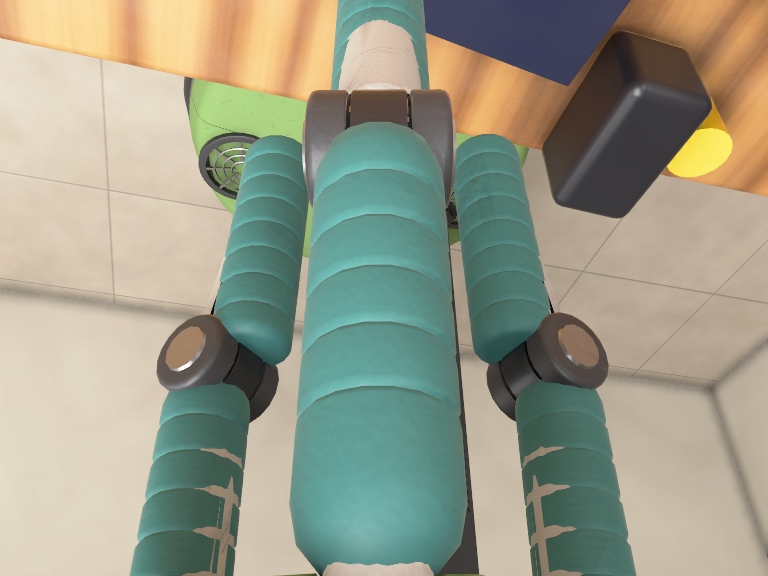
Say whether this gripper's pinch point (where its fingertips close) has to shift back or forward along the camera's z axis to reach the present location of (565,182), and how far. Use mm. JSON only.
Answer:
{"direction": "forward", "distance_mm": 269}

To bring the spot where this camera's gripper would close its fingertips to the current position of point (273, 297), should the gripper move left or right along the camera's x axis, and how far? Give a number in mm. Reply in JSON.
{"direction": "left", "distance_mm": 18}

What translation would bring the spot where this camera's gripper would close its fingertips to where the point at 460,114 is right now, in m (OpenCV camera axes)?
(0.046, -0.078, 0.295)

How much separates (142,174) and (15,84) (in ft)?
0.901

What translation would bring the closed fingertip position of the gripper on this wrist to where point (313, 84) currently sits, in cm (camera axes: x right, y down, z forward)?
(-4.0, -9.1, 27.7)

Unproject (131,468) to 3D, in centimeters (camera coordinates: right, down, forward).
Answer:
(-54.6, 39.0, 153.8)

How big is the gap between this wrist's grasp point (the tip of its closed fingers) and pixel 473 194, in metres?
0.019

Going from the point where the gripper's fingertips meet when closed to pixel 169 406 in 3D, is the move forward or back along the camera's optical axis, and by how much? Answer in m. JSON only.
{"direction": "back", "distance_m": 0.020}

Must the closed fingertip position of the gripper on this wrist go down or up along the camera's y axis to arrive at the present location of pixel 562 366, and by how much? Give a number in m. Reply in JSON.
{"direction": "down", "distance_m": 0.037}

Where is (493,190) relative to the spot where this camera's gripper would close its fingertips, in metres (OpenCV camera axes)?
(0.021, 0.007, 0.001)

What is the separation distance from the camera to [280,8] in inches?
14.61

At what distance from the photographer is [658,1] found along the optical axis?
370 millimetres

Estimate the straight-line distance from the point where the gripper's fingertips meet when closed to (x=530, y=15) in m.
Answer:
0.250

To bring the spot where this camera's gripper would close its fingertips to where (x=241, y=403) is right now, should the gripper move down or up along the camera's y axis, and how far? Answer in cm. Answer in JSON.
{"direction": "down", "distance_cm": 4.4}

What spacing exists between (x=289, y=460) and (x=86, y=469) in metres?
0.434

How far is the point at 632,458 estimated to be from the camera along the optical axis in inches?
74.47

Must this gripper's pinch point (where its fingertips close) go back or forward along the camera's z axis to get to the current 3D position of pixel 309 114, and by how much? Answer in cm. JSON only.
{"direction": "back", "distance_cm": 5.4}

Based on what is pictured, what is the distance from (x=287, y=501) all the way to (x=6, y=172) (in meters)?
0.906

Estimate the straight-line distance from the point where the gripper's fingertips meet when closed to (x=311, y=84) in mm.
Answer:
295

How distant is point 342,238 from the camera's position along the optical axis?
0.064 m
